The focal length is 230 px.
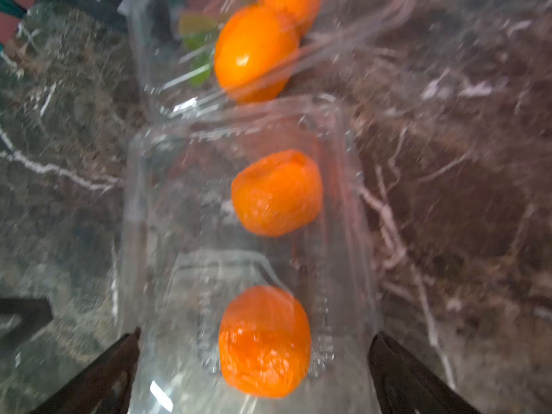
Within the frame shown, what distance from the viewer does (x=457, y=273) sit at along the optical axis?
161mm

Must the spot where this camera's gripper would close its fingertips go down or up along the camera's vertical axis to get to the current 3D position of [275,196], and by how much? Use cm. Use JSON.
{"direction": "up", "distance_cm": 5.9}

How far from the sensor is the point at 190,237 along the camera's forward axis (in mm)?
190

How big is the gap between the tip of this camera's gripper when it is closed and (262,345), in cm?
3.2

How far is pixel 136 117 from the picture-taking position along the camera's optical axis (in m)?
0.22

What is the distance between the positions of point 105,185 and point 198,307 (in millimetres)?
146

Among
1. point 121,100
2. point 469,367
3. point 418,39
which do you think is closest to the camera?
point 469,367

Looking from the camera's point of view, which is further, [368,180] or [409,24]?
[409,24]

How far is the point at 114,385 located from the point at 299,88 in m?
0.21

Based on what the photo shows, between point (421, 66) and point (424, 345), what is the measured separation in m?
0.19

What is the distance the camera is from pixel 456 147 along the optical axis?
0.18 meters

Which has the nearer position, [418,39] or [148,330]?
[148,330]

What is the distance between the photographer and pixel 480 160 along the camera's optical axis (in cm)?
17.5

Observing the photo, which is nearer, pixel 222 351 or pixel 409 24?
pixel 222 351

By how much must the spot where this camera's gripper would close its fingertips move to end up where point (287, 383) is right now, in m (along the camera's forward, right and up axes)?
(0.026, 0.015, -0.032)

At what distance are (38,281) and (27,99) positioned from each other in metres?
0.21

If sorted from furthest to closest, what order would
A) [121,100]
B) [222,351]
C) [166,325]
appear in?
1. [121,100]
2. [166,325]
3. [222,351]

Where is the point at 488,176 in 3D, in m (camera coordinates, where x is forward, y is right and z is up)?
(0.172, 0.141, 0.019)

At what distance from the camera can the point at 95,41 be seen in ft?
0.84

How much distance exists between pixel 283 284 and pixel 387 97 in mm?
157

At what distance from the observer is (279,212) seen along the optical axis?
5.49 inches

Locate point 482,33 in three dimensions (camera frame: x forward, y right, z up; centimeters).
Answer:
(19.4, 15.3, 12.1)

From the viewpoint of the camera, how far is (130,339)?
0.269 ft

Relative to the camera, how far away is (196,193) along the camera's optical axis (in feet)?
0.65

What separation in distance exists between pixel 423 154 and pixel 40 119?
0.39 metres

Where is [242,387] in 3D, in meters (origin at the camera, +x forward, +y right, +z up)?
(0.123, -0.019, -0.092)

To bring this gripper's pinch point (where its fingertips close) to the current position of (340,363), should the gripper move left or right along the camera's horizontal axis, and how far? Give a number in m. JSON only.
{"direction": "right", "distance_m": 0.051}
